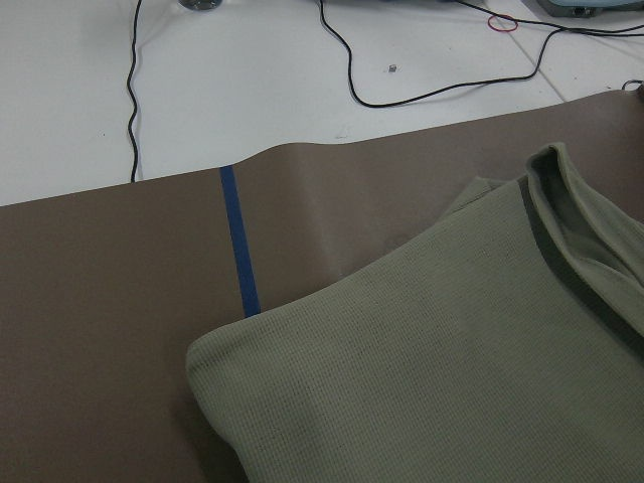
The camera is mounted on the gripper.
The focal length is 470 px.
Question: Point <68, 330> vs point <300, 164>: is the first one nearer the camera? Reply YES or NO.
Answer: YES.

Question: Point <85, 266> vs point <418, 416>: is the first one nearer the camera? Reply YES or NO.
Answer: NO.

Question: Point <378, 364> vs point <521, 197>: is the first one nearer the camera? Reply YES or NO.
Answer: YES.

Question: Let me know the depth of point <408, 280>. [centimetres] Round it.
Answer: 31 centimetres.

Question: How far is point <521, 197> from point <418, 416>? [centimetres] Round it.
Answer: approx 18 centimetres

